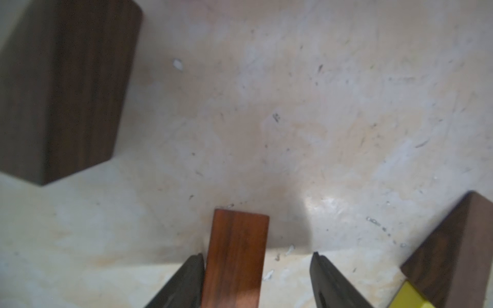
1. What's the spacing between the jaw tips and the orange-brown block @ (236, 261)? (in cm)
1.3
